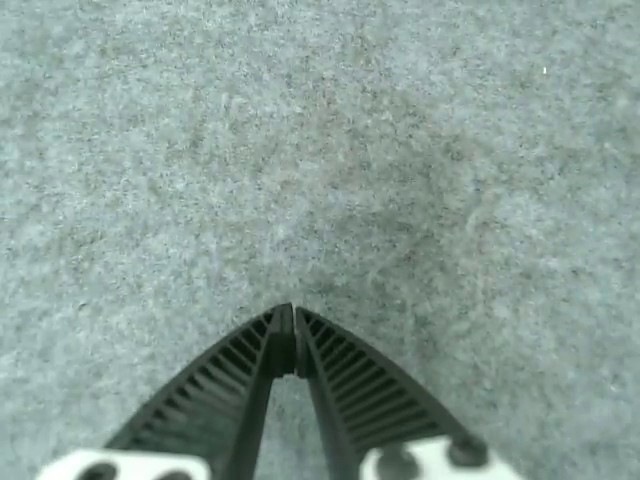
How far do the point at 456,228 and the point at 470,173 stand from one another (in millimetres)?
25

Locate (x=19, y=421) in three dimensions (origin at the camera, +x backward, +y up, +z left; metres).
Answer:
(-0.139, -0.056, 0.092)

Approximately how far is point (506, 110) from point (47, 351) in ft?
0.639

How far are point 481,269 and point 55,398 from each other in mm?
151

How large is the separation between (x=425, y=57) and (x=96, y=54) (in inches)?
5.31

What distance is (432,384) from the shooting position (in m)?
0.155

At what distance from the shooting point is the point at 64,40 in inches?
7.07

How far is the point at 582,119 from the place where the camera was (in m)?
0.193

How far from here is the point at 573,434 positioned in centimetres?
15.5

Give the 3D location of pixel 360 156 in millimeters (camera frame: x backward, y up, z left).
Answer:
(-178, 33, -17)

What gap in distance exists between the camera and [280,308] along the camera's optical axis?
132mm

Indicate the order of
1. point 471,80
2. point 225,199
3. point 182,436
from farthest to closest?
point 471,80
point 225,199
point 182,436

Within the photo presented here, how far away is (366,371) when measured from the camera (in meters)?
0.102

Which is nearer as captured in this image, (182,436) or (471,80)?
(182,436)

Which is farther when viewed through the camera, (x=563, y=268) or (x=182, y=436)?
(x=563, y=268)

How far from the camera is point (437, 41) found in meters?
0.198

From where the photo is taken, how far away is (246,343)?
0.371 ft

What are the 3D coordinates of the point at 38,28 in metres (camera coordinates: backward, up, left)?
(-0.180, 0.085, 0.112)

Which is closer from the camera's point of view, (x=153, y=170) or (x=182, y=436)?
(x=182, y=436)

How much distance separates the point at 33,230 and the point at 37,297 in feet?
0.079

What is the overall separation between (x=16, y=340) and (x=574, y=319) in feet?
0.633

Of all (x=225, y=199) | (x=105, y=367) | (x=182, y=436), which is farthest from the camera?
(x=225, y=199)

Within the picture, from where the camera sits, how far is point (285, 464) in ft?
0.470
